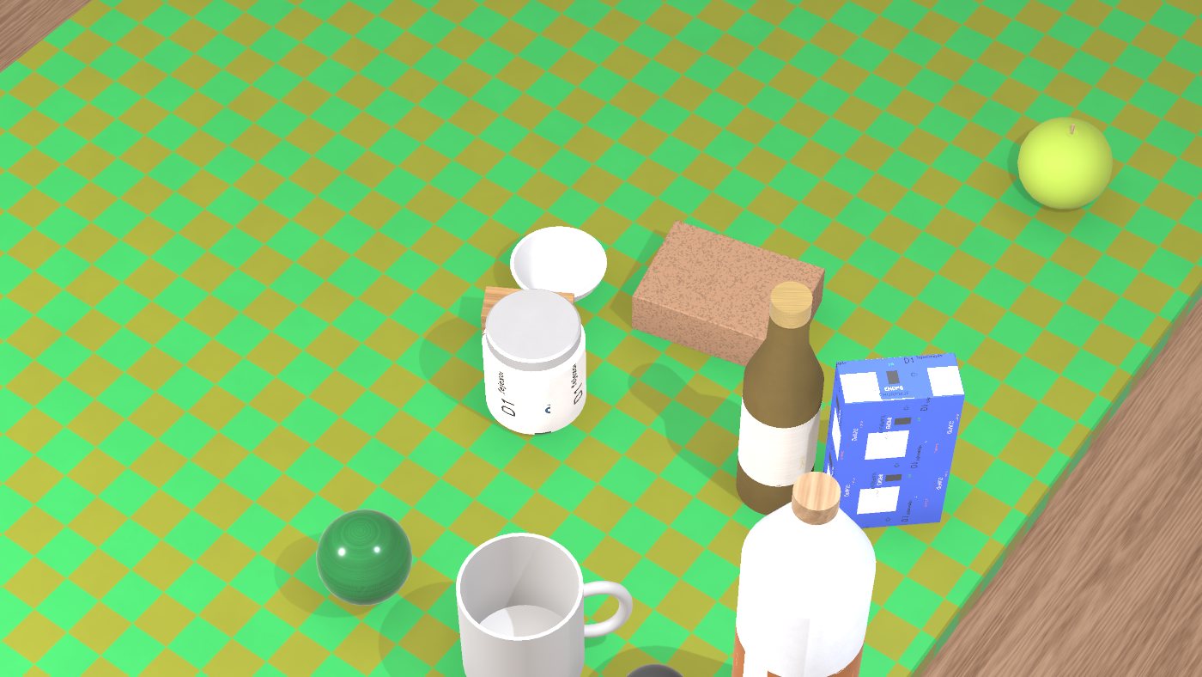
Q: what is distance between point (x=745, y=381) and the bowl at (x=559, y=261)
A: About 1 ft apart.
Q: what is distance between the box at (x=894, y=437) and the mug at (x=526, y=604)
A: About 1 ft apart.
Q: what is distance between point (x=864, y=291) and point (x=1178, y=370)
A: About 3 ft apart.
Q: what is distance between point (x=838, y=548) and point (x=558, y=582)
A: About 1 ft apart.
Q: camera to point (x=510, y=299) distance pls
A: About 6 ft from the camera.
Q: Can you tell how far the mug at (x=526, y=604) is from the camera?
A: Looks like 6 ft.
Q: Which is the closer of the two, the bowl at (x=559, y=261) or the box at (x=894, y=437)?
A: The closer one is the box.
Q: Please report the distance between the lens and the ball at (x=364, y=557).
A: The camera is 6 ft from the ball at (x=364, y=557).
